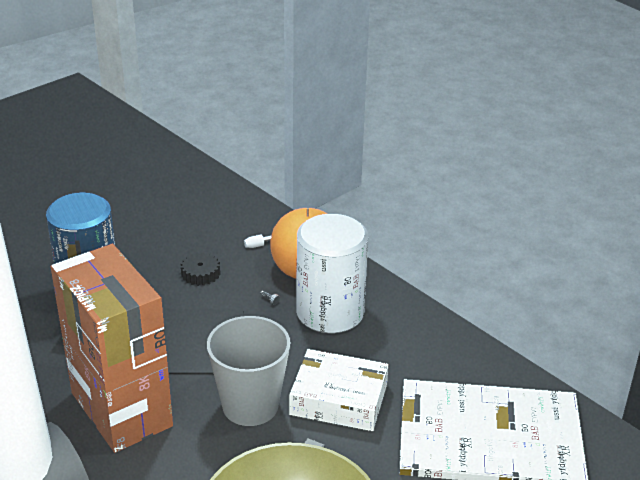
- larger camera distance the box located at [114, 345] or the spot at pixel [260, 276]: The spot at pixel [260, 276].
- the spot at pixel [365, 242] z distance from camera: 1.086m.
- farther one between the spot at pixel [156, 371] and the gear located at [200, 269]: The gear located at [200, 269].
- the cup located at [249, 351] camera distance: 1.042m.
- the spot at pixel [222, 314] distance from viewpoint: 1.151m.
